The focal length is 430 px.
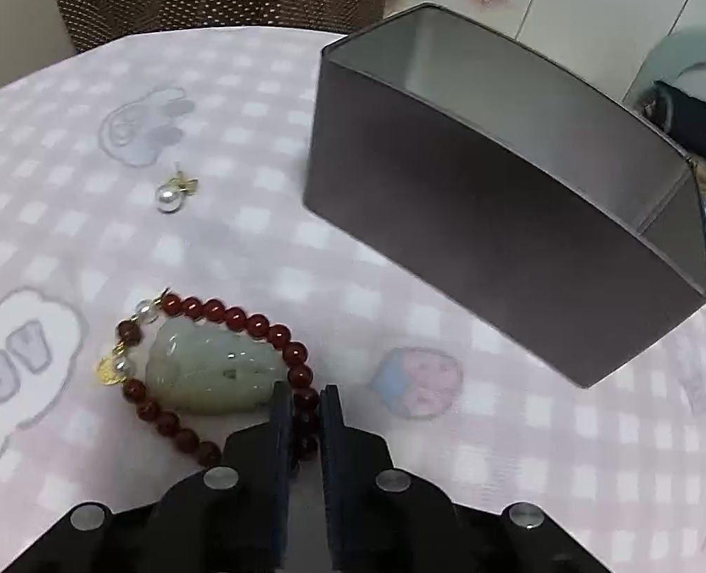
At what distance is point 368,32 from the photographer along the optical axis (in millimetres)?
134

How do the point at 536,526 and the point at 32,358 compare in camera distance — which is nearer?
the point at 536,526

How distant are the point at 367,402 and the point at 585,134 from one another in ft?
0.499

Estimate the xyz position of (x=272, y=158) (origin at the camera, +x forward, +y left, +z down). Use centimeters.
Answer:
(18.5, 3.5, -5.8)

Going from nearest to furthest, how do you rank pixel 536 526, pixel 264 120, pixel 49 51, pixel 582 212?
pixel 536 526, pixel 582 212, pixel 264 120, pixel 49 51

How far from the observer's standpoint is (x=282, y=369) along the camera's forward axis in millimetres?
127

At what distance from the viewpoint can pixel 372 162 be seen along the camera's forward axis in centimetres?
13.6

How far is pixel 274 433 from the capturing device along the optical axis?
0.315 feet

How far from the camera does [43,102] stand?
0.615ft

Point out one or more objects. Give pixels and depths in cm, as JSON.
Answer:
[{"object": "pale green carved pendant", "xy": [209, 370], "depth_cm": 12.1}, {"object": "open grey metal box", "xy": [499, 227], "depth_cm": 12.5}]

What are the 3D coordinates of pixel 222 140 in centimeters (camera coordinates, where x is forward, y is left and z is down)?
(18.7, 6.0, -6.9)

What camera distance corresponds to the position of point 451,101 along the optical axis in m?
0.198

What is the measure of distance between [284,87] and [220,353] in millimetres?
161

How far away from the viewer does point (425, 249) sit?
0.151 meters

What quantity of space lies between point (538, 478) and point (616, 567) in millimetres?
54

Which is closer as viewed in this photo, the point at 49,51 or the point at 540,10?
the point at 49,51

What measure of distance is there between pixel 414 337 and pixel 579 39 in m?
1.255

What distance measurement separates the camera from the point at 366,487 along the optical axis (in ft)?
0.267
